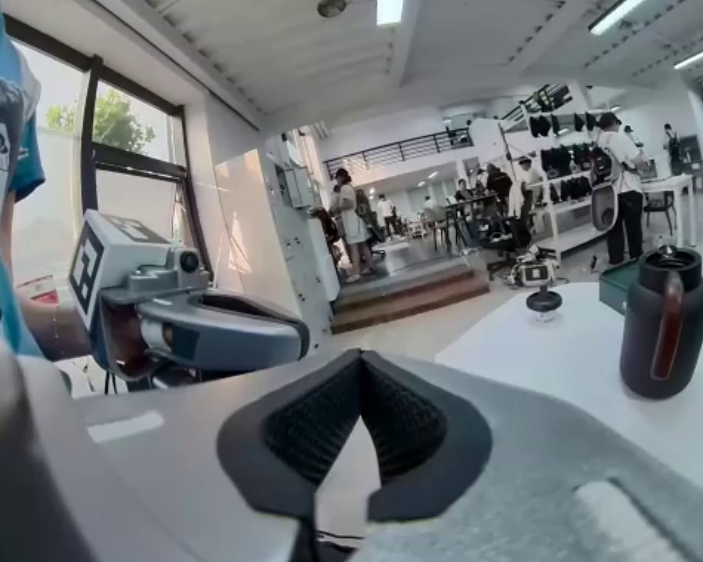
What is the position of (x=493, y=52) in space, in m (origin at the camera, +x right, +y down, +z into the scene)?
(1.778, -2.754, 1.575)

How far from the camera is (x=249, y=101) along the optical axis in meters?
1.98

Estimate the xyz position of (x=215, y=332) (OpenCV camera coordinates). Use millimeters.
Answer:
(-74, 30, 114)

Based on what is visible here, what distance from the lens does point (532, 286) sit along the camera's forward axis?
1890 mm

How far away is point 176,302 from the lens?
130 millimetres

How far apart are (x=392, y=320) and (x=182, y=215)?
2195mm

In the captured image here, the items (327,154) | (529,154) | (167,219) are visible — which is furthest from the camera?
(327,154)

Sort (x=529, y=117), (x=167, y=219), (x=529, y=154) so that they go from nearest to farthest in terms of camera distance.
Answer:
(x=167, y=219)
(x=529, y=117)
(x=529, y=154)

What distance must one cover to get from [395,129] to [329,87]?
57.07 inches

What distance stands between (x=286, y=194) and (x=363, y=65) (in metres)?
1.74

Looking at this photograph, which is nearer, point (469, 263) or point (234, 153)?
point (234, 153)

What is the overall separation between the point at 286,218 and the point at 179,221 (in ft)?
2.90

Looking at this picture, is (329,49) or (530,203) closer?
(329,49)

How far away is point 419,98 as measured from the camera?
2171 mm

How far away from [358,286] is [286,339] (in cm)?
299.5

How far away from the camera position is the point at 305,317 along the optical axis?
5.900ft

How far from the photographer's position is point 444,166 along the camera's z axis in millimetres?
3207

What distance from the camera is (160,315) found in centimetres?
11.0

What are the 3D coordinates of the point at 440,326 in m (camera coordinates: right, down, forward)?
(0.804, 0.429, 1.979)

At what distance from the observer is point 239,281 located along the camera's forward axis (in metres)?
1.71

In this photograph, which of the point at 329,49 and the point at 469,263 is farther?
the point at 469,263

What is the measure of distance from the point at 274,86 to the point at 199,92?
0.94 metres

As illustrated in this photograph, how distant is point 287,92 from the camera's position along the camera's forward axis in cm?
202.0
